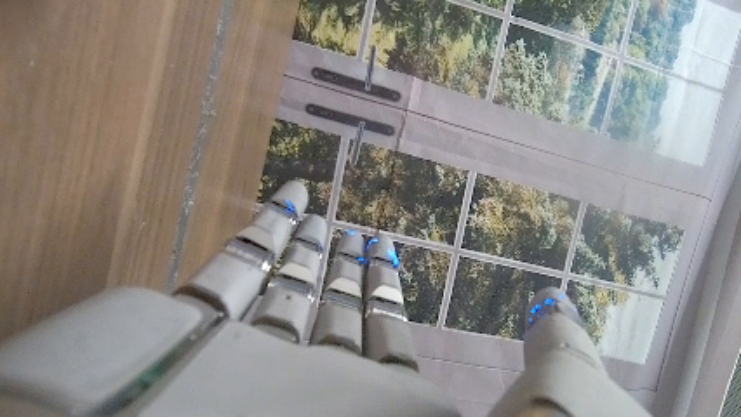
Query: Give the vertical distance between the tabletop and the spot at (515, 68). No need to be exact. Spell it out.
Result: three hundred fourteen millimetres
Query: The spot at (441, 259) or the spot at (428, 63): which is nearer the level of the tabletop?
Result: the spot at (428, 63)
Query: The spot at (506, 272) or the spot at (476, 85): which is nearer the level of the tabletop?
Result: the spot at (476, 85)
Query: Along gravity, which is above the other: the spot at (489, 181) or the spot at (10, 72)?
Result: the spot at (489, 181)
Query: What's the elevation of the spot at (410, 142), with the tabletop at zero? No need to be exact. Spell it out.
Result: one hundred eighty-eight millimetres
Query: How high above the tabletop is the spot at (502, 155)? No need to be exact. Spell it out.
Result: three hundred twenty-nine millimetres
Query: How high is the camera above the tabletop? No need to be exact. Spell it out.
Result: one hundred one millimetres
